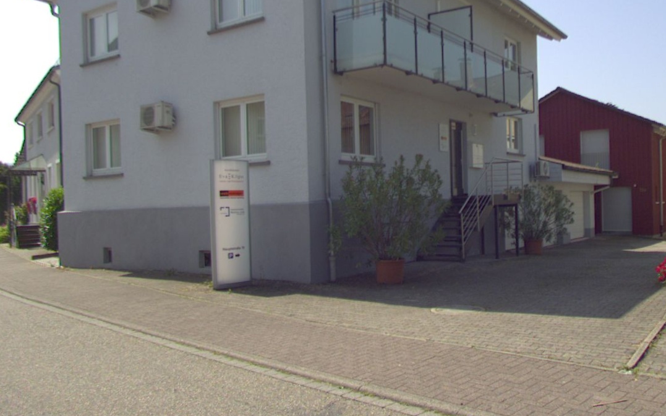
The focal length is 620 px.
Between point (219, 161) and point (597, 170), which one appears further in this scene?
point (597, 170)

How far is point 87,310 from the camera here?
1041 centimetres

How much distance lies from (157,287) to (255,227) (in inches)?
92.1

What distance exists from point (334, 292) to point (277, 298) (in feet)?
3.36

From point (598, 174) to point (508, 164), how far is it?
8.11 meters

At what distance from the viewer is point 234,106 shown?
12957 millimetres

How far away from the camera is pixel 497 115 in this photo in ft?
59.9

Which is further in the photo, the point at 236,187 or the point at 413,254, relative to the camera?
the point at 236,187

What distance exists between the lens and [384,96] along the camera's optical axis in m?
13.8

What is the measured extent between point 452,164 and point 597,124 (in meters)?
16.0

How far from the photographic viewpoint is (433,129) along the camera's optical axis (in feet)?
50.9

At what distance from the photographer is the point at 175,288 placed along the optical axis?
12.5 meters

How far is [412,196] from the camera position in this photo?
1051 cm

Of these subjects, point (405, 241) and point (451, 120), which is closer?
point (405, 241)

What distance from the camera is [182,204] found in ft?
45.1

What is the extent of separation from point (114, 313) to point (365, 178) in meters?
4.54

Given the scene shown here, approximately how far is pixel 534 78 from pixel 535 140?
223cm

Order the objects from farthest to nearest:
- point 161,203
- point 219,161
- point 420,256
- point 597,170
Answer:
1. point 597,170
2. point 161,203
3. point 219,161
4. point 420,256

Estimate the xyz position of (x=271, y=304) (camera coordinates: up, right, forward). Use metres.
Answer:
(-1.51, -0.97, 10.09)

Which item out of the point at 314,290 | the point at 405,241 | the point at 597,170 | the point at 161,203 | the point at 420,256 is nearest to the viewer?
the point at 420,256

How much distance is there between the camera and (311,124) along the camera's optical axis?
38.3 feet

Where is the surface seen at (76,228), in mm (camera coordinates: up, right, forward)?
(-492, -6390, 16135)

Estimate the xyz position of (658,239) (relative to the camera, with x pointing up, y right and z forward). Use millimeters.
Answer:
(-1477, 15824, 28684)
